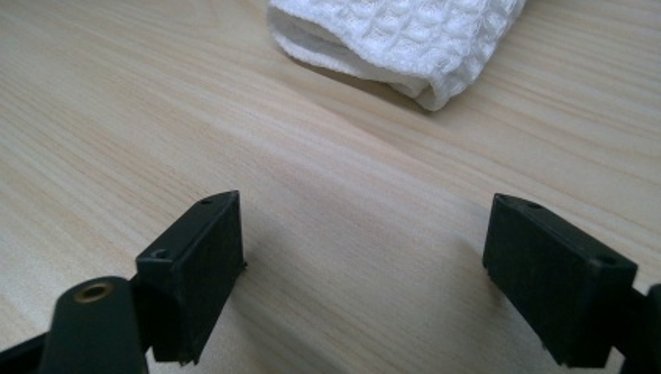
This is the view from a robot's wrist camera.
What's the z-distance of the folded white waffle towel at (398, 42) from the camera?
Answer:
About 118 millimetres
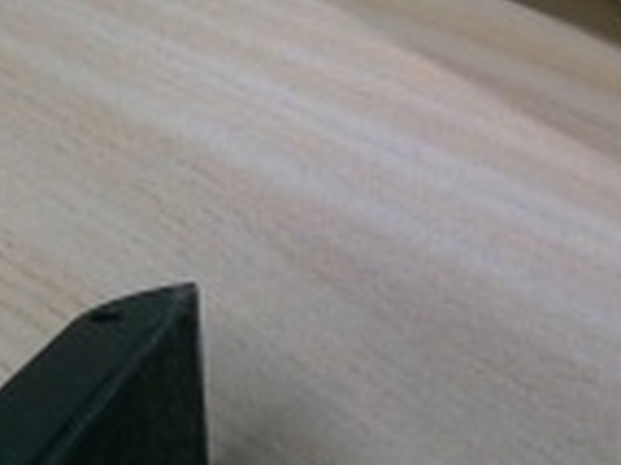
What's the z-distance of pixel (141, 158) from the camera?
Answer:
About 129 millimetres
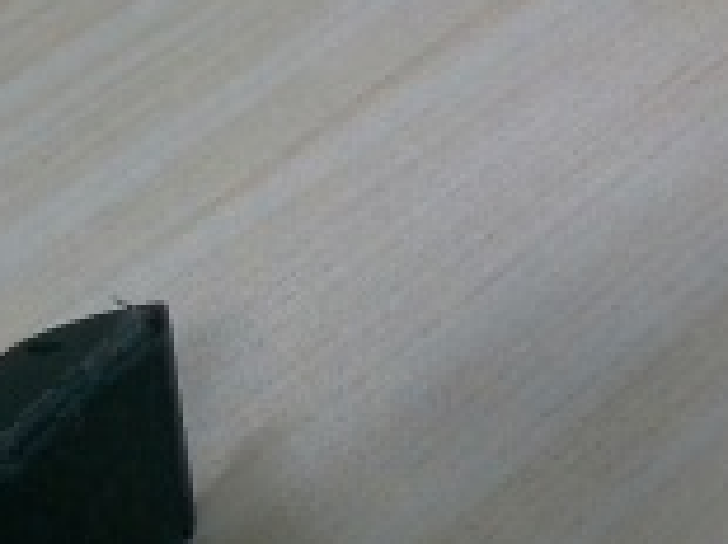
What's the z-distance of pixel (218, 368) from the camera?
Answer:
About 110 millimetres
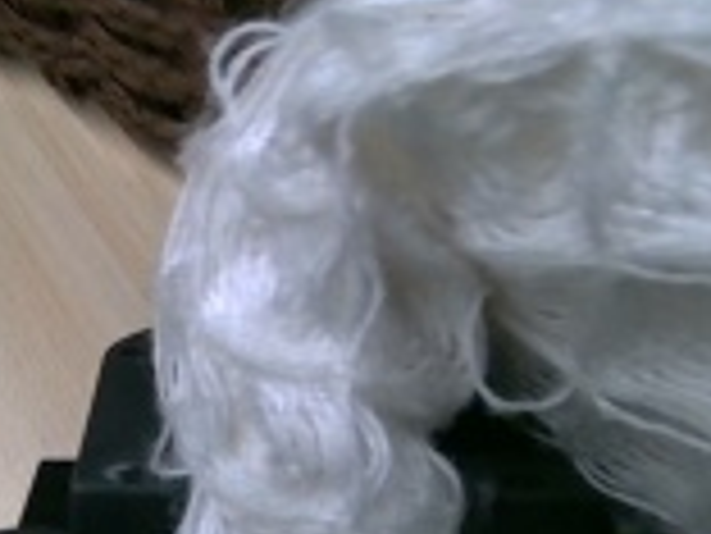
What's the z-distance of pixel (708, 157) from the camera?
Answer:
About 73 millimetres
